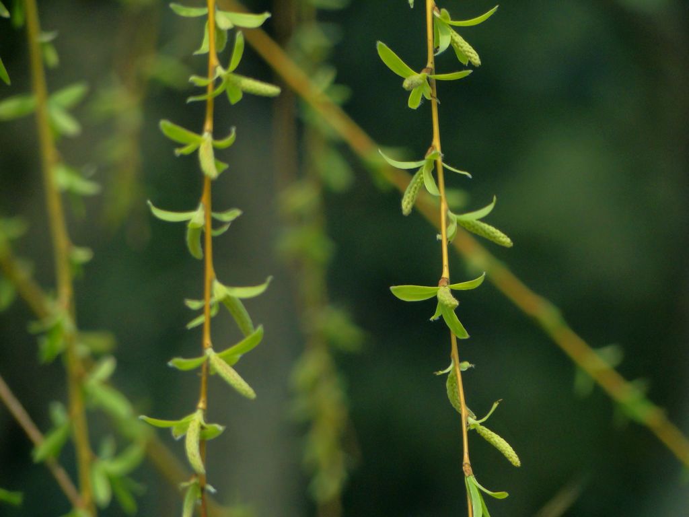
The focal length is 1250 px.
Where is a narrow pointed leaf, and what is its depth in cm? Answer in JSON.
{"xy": [474, 19], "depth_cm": 37.9}
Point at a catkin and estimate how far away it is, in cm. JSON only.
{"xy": [486, 231], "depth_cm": 41.7}
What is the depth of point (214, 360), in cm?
40.2
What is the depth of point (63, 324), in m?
0.516
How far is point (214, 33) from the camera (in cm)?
40.9
